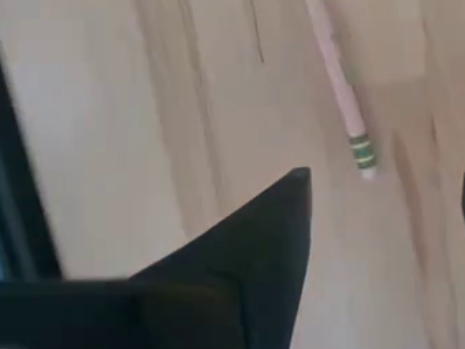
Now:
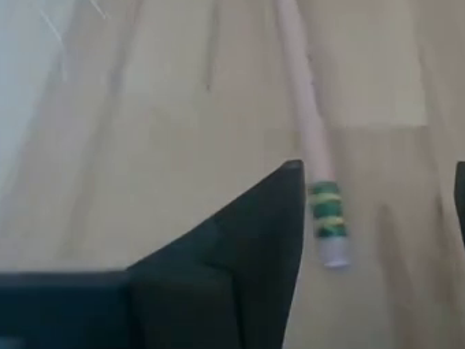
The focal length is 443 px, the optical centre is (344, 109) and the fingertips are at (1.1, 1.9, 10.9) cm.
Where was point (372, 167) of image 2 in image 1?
[388, 115]
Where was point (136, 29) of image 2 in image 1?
[191, 15]
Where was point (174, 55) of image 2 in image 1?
[230, 37]
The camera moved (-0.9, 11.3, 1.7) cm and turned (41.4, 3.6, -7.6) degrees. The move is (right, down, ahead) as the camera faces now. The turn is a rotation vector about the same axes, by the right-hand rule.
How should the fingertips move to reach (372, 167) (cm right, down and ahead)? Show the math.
Same point in image 1: (388, 115)
Lens distortion: small
Without the rotation = (388, 115) rotated by (-41.4, -3.6, 7.6) degrees = (340, 515)
Parallax in y = 515 - 167 = 348 px
Pixels from centre = 515 - 109 = 406 px
Depth = (focal length · move down - pixels from centre · move ahead) / parallax = (443 · 11.3 - 406 · 1.7) / 348 = (5005.9 - 690.2) / 348 = 4315.7 / 348 = 12.4 cm
Right of the camera = (x - centre x) · depth / focal length = (372 - 344) · 12.4 / 443 = 0.8 cm
Down from the camera = (y - centre y) · depth / focal length = (167 - 109) · 12.4 / 443 = 1.6 cm
From the fingertips = (right, down, depth) - fingertips = (0.8, 1.6, 12.4) - (1.1, 1.9, 10.9) = (-0.3, -0.3, 1.5) cm
Is that point where the fingertips would close? maybe
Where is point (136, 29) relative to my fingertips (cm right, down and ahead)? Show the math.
Same point in image 1: (191, 15)
Lens distortion: small
Without the rotation = (191, 15) rotated by (-41.4, -3.6, 7.6) degrees = (132, 333)
Parallax in y = 333 - 29 = 304 px
Pixels from centre = 333 - 109 = 224 px
Depth = (focal length · move down - pixels from centre · move ahead) / parallax = (443 · 11.3 - 224 · 1.7) / 304 = (5005.9 - 380.8) / 304 = 4625.1 / 304 = 15.2 cm
Right of the camera = (x - centre x) · depth / focal length = (136 - 344) · 15.2 / 443 = -7.1 cm
Down from the camera = (y - centre y) · depth / focal length = (29 - 109) · 15.2 / 443 = -2.7 cm
From the fingertips = (right, down, depth) - fingertips = (-7.1, -2.7, 15.2) - (1.1, 1.9, 10.9) = (-8.2, -4.6, 4.3) cm
Is that point where the fingertips would close? no
